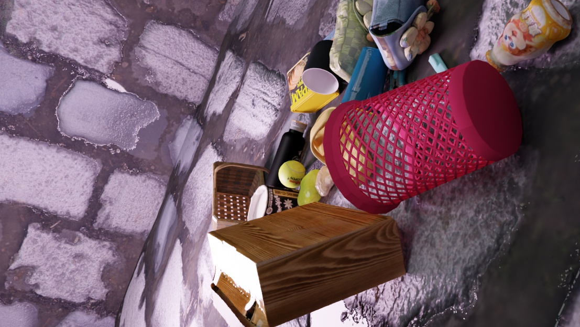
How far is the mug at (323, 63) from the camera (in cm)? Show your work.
Opposite edges: (307, 59), (346, 84)
True size: about 10.3 cm
Size in the image = sqrt((346 - 307)^2 + (84 - 59)^2) = 46 px
Focal length: about 480 px
Depth = focal length * true size / size in the image = 480 * 10.3 / 46 = 107.5 cm
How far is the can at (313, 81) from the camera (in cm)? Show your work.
Opposite edges: (307, 53), (307, 113)
True size: about 14.6 cm
Size in the image = 113 - 53 = 60 px
Depth = focal length * true size / size in the image = 480 * 14.6 / 60 = 116.8 cm
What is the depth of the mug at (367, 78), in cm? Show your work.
Opposite edges: (369, 46), (347, 101)
True size: about 11.6 cm
Size in the image = sqrt((369 - 347)^2 + (101 - 46)^2) = 59 px
Depth = focal length * true size / size in the image = 480 * 11.6 / 59 = 94.4 cm
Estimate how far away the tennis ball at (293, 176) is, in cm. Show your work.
Opposite edges: (291, 160), (291, 188)
True size: about 6.8 cm
Size in the image = 188 - 160 = 28 px
Depth = focal length * true size / size in the image = 480 * 6.8 / 28 = 116.6 cm
